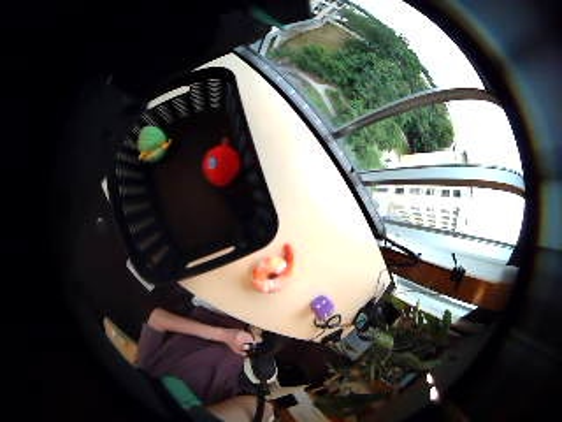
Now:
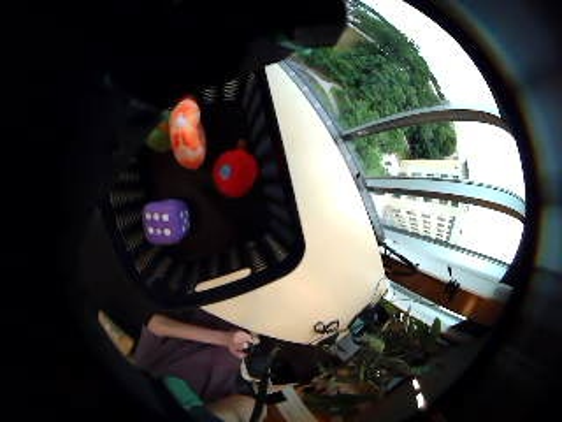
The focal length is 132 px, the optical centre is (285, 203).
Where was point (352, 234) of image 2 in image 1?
[343, 223]
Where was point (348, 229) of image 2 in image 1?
[338, 217]
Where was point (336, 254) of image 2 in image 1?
[328, 242]
